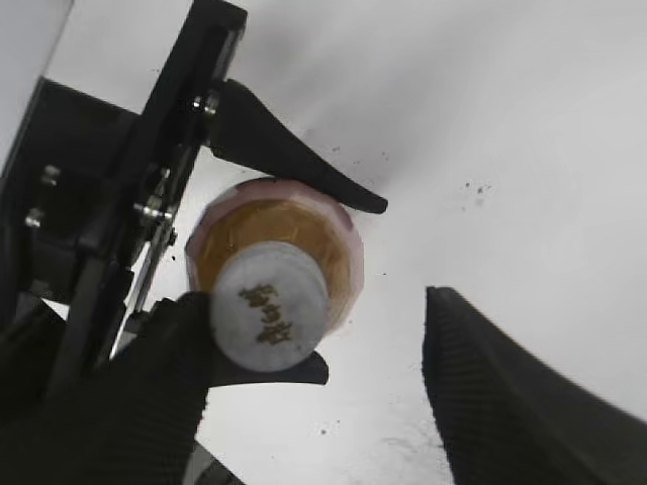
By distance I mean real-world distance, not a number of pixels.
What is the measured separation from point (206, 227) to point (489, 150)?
0.231m

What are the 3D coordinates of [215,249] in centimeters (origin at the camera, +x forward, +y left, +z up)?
(15.2, 3.4, -0.8)

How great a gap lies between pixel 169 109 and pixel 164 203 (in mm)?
30

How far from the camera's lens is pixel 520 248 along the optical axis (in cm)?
33.8

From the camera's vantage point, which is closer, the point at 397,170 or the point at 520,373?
the point at 520,373

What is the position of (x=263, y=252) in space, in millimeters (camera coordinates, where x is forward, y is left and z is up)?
(116, 15, -7)

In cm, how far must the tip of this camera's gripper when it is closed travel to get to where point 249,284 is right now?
2.2

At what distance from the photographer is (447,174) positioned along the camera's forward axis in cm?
33.0

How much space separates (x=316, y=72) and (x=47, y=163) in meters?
0.213

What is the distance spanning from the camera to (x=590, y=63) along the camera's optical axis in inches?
12.79

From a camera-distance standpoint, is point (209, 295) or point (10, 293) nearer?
point (209, 295)

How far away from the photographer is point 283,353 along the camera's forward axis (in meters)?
0.114

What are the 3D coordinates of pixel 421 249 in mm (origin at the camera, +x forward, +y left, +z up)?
(336, -64, -17)

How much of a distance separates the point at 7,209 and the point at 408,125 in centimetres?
24.6

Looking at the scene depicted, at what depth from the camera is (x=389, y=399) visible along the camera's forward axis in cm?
34.8

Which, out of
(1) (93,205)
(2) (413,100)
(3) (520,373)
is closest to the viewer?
(3) (520,373)

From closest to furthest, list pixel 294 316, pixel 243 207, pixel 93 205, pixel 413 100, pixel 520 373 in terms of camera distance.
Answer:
1. pixel 520 373
2. pixel 294 316
3. pixel 93 205
4. pixel 243 207
5. pixel 413 100

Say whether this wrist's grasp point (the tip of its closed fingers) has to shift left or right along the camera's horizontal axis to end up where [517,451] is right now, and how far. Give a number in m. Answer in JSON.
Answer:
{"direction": "right", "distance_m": 0.028}

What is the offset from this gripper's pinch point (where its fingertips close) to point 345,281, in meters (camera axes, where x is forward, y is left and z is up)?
(0.043, -0.008, 0.006)

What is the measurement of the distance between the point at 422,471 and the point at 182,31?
327 millimetres

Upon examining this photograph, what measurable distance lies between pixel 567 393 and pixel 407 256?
0.856ft

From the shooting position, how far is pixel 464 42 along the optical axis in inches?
12.60

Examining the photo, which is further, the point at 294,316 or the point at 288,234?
the point at 288,234

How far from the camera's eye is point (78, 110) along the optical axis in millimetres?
147

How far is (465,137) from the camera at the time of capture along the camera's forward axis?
12.90 inches

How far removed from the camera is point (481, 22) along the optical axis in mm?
319

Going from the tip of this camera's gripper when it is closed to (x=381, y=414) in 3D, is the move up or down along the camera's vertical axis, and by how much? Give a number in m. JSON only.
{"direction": "down", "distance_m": 0.108}
